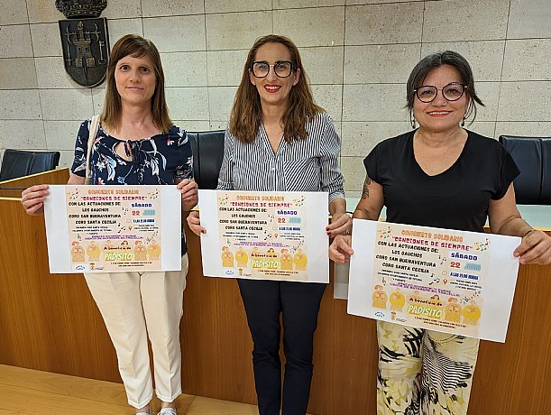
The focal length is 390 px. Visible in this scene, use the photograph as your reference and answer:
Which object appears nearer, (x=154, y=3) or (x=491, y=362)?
(x=491, y=362)

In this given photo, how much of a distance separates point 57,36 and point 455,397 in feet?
14.4

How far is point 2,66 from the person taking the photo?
13.2 ft

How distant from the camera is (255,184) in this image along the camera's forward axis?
4.31ft

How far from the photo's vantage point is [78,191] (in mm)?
1363

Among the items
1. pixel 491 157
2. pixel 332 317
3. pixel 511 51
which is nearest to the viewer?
pixel 491 157

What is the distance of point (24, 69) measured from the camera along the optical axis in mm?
3973

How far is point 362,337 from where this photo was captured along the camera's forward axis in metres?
1.58

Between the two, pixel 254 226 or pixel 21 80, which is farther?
pixel 21 80

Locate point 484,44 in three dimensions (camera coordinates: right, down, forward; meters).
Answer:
(1.67, -1.30, 3.09)

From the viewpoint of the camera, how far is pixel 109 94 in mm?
1399

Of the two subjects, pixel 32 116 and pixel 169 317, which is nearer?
pixel 169 317

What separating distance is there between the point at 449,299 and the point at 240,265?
0.67 metres

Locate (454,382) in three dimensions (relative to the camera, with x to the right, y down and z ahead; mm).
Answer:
(551, 539, 1194)

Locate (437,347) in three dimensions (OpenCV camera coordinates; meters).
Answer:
(0.50, 0.43, 1.20)

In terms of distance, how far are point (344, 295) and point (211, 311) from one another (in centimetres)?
61

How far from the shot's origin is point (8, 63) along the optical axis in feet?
13.1

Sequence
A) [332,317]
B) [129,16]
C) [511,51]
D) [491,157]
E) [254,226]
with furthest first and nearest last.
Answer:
[129,16], [511,51], [332,317], [254,226], [491,157]

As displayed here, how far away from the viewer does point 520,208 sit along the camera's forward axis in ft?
6.32

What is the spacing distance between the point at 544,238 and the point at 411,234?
12.7 inches

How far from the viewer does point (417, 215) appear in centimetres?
113

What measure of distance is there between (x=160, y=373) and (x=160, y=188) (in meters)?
0.81

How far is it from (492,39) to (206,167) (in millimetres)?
2468
